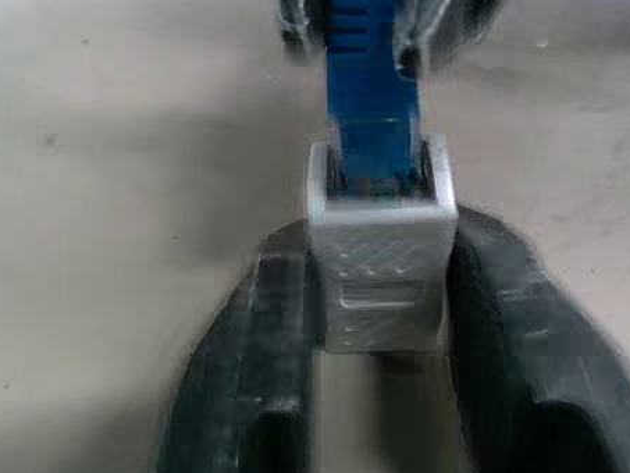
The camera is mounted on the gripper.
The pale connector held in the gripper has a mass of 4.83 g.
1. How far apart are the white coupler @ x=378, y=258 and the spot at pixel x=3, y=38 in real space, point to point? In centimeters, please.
The distance of the white coupler @ x=378, y=258 from the spot at pixel x=3, y=38 is about 13.6 cm.
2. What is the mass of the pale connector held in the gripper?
4.83 g
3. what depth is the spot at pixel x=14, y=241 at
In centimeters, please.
The image puts the spot at pixel x=14, y=241 at a depth of 10.5 cm.
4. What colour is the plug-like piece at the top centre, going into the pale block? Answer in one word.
Blue
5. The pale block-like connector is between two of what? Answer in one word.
Fingers
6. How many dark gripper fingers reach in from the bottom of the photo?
Two
